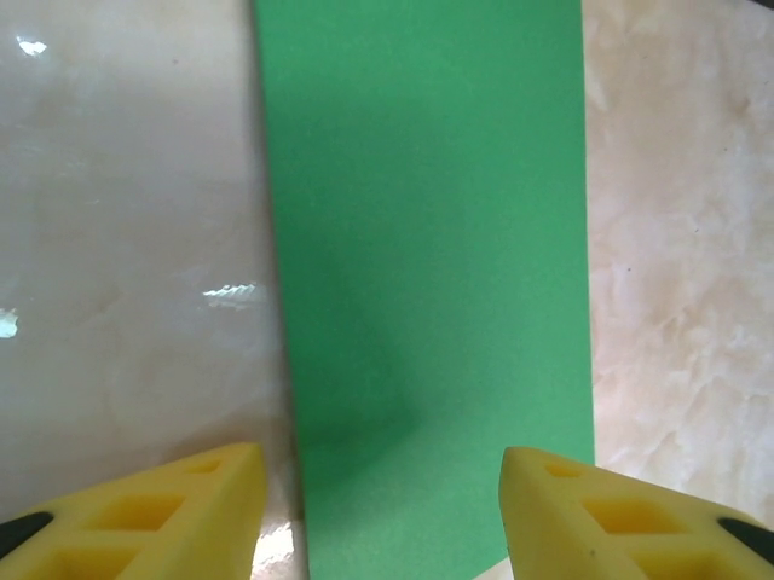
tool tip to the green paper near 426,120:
7.7 cm
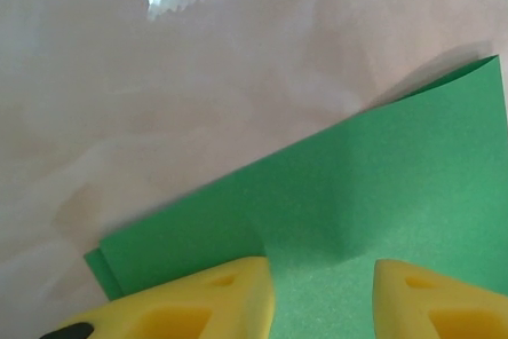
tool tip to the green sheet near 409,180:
3.0 cm
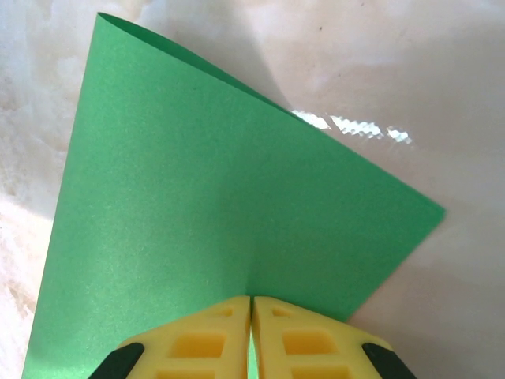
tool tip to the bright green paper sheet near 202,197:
3.8 cm
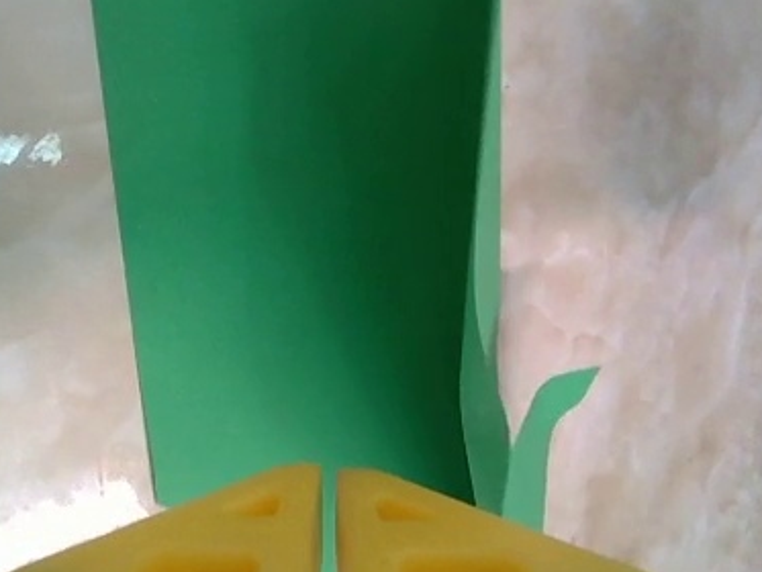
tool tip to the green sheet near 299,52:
8.1 cm
